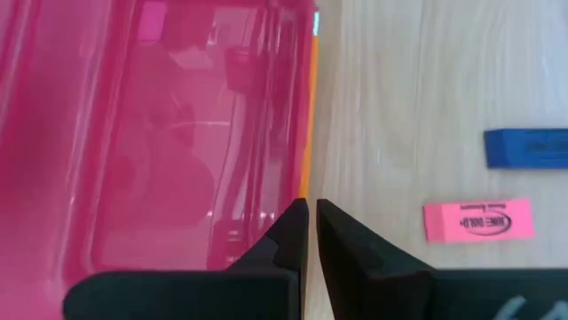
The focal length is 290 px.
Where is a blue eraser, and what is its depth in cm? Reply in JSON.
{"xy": [527, 146], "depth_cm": 14.9}
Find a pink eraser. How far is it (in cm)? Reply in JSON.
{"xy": [480, 220], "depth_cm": 14.8}
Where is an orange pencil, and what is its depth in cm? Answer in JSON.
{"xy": [311, 117], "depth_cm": 15.9}
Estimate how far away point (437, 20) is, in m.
0.167
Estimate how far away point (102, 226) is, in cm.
15.4
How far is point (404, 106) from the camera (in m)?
0.161
